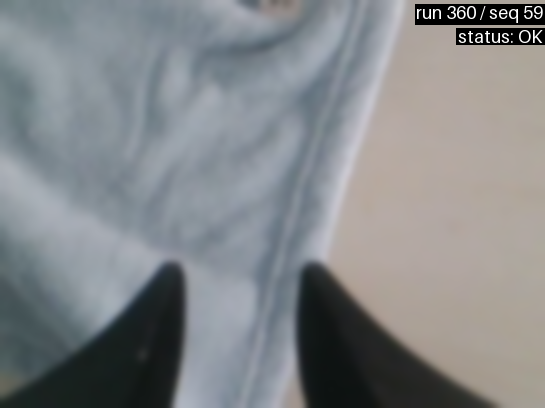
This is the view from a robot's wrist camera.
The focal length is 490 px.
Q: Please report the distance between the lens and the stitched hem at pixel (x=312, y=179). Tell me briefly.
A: About 23.8 cm.
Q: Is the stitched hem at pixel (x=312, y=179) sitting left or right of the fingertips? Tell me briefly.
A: Right, I think.
